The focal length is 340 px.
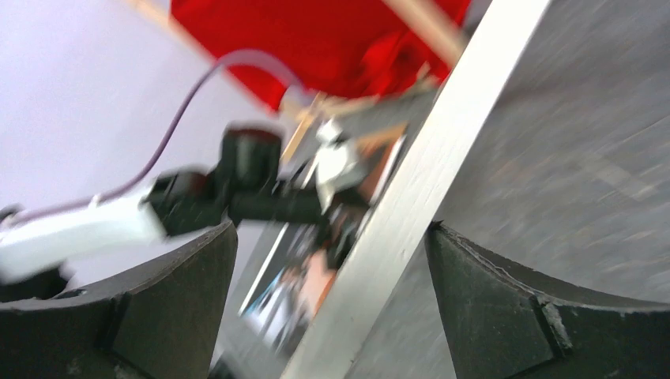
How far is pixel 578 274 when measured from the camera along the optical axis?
0.911 feet

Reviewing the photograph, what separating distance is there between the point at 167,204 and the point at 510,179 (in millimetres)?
373

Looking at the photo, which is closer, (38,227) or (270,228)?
(38,227)

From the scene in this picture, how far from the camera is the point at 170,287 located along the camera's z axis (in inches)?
3.48

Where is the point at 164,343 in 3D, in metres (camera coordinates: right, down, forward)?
(-0.043, 0.039, 0.086)

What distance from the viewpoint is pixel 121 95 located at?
31.26 inches

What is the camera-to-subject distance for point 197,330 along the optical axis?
10.5cm

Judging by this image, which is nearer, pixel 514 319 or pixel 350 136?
pixel 514 319

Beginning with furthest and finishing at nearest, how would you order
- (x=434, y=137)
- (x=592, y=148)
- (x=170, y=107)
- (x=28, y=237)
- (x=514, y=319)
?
(x=170, y=107) → (x=28, y=237) → (x=592, y=148) → (x=434, y=137) → (x=514, y=319)

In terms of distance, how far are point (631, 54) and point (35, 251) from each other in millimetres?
651

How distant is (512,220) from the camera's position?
34.7 cm

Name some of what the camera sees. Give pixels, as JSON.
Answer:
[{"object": "rail", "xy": [412, 197]}]

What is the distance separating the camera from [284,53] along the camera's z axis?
56.8cm

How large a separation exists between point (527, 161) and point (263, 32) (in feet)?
1.40

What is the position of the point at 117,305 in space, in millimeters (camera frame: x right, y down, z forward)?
(-43, 23, 67)

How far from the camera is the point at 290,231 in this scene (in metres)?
0.75

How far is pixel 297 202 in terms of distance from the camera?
410mm

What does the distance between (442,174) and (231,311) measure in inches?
29.78
